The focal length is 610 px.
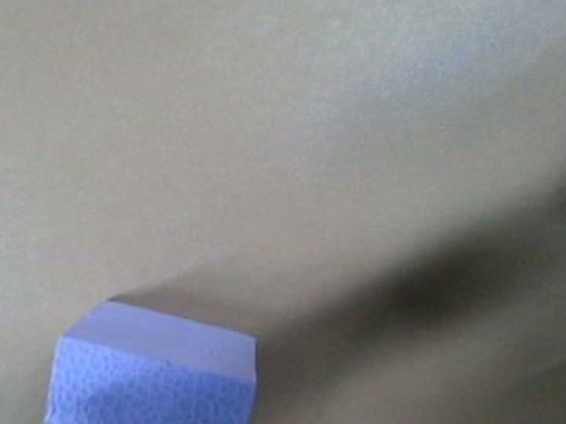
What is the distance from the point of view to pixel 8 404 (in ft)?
0.715

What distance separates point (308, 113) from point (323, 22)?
3.1cm

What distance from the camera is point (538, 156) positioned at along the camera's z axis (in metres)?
0.226

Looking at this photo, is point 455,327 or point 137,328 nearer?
point 137,328

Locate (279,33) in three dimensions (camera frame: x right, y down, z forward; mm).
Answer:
(-2, -61, 219)

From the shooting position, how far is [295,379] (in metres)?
0.224

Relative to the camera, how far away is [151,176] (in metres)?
0.218

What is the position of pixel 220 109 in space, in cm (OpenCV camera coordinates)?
(-2.3, -3.6, 21.8)

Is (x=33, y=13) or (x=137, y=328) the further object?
(x=33, y=13)

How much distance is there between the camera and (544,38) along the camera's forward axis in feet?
0.736

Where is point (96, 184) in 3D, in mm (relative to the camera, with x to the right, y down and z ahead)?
(-68, -10, 217)

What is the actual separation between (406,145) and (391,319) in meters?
0.062

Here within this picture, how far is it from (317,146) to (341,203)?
22mm

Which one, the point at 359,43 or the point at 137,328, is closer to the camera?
the point at 137,328

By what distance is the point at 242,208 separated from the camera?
220mm

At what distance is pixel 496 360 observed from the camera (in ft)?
0.748

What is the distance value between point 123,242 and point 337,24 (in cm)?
10.7

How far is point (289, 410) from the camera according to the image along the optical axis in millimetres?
224

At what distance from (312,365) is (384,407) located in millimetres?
31

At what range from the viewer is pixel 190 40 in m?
0.217

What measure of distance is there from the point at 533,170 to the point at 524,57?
1.51 inches
